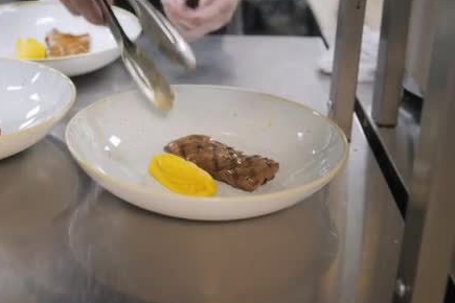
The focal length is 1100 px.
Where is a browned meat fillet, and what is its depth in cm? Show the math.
Position in the image: (225, 162)
Edge pixels: (169, 143), (273, 178)
Span in pixels = √((273 - 169)² + (178 - 143)²) = 110 px
Real span ≈ 9.5 cm
Depth = focal length · real span / span in pixels = 1100 · 9.5 / 110 = 95.0 cm
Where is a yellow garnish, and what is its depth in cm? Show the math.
Position in the image: (181, 176)
Edge pixels: (151, 162), (215, 191)
Span in pixels = √((215 - 151)² + (191 - 162)²) = 70 px
Real span ≈ 6.1 cm
Depth = focal length · real span / span in pixels = 1100 · 6.1 / 70 = 95.9 cm
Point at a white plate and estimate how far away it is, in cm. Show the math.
Position in the image: (223, 119)
Edge pixels: (66, 140), (346, 153)
Span in pixels = √((346 - 66)² + (153 - 140)²) = 280 px
Real span ≈ 26.0 cm
Depth = focal length · real span / span in pixels = 1100 · 26.0 / 280 = 102.1 cm
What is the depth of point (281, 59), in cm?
129.7
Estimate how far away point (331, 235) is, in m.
0.899
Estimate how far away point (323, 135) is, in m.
0.994
